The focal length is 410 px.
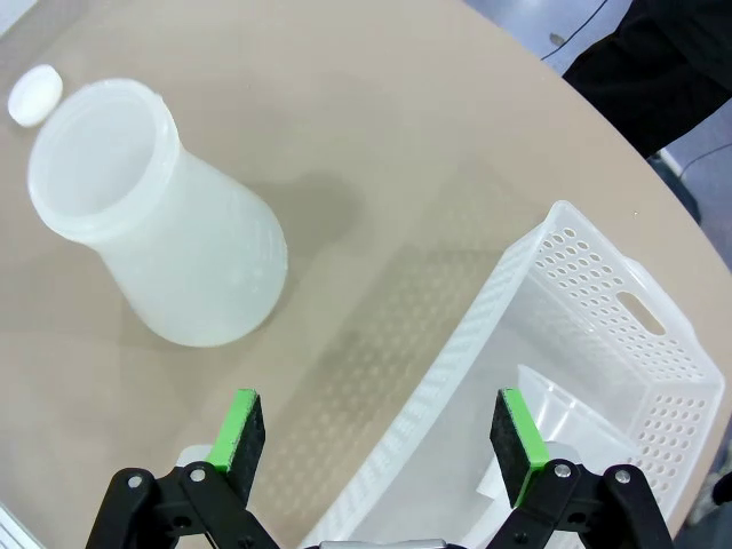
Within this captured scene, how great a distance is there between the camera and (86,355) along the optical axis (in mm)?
234

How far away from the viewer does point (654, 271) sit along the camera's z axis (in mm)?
316

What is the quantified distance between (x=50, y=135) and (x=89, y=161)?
17 millimetres

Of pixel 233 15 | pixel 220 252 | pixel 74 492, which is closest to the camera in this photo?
pixel 220 252

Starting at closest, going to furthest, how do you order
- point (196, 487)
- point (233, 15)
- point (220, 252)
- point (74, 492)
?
point (196, 487) → point (220, 252) → point (74, 492) → point (233, 15)

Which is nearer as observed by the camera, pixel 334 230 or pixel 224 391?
pixel 224 391

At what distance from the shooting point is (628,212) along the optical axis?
31.9 centimetres

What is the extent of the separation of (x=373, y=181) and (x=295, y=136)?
0.209 ft

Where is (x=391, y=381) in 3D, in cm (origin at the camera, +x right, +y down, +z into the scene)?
(1.5, 6.6, 26.5)

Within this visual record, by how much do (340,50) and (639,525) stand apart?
1.106 feet

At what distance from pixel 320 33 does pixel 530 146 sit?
19.3 centimetres

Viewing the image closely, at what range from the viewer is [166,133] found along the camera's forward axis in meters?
0.098

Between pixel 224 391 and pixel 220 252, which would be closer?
pixel 220 252

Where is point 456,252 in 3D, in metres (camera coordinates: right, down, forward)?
(0.062, -0.019, 0.285)

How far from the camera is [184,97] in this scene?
0.268 metres

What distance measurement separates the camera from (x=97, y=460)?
22.4 cm

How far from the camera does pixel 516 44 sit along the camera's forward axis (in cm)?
32.6

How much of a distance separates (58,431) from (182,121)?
242 mm

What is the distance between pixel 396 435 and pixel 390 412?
3.8 centimetres

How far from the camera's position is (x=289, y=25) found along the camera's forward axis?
0.289 m

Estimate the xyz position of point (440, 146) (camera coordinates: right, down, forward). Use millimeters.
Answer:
(54, -99, 295)

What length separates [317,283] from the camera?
0.266 metres
